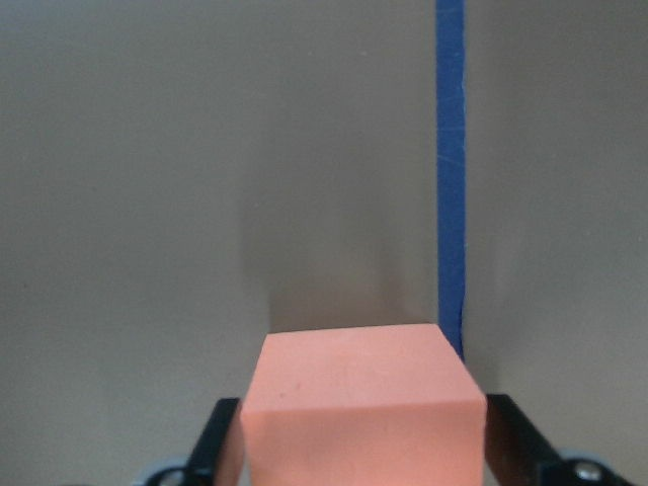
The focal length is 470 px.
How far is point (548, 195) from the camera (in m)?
0.165
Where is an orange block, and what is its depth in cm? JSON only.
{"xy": [379, 405], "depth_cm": 11.7}
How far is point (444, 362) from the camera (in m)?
0.142
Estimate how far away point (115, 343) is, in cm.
17.5
